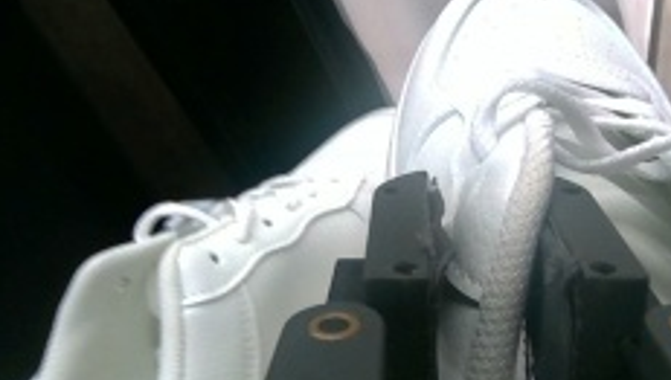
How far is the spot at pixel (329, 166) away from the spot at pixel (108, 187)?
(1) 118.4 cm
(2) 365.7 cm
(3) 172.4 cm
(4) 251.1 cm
1
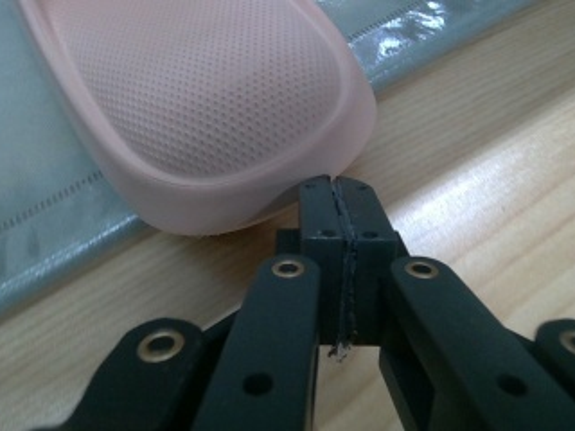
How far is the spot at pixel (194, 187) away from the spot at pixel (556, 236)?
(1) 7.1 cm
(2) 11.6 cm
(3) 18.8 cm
2
